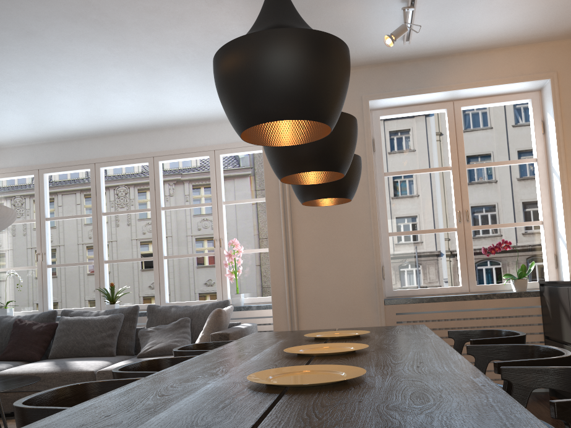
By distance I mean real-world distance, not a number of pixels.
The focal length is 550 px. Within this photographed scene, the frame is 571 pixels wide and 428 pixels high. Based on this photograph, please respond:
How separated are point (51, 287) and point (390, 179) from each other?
1309 inches

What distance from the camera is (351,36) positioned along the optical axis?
13.7ft

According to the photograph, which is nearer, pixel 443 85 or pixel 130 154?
pixel 443 85

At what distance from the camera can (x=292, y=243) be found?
4.66 meters

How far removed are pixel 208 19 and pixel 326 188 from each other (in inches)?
65.1

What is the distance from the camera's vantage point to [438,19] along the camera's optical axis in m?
4.01

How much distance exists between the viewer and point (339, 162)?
2230mm

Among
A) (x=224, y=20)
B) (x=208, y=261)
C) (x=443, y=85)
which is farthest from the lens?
(x=208, y=261)

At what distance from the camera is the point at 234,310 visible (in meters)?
5.31

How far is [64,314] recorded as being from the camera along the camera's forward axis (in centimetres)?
531

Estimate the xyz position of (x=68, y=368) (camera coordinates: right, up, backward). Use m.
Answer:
(-1.75, -1.25, -4.31)

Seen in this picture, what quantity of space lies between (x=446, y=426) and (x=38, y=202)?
19.8 ft

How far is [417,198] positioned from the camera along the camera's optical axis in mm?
54438

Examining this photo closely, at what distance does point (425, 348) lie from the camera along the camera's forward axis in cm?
217

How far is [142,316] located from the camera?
17.9 feet

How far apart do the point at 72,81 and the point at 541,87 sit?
3.91 meters

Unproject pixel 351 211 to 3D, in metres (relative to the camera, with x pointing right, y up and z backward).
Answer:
(0.56, 0.02, -4.62)

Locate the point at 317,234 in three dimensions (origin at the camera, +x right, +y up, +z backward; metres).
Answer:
(0.27, -0.18, -4.64)

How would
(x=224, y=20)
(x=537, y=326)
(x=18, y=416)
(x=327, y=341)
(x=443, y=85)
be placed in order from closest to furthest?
(x=18, y=416), (x=327, y=341), (x=224, y=20), (x=537, y=326), (x=443, y=85)

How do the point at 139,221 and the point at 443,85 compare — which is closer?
the point at 443,85

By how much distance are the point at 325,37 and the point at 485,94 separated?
3650 millimetres

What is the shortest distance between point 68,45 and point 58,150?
2466 mm

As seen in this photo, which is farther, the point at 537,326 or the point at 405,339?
the point at 537,326
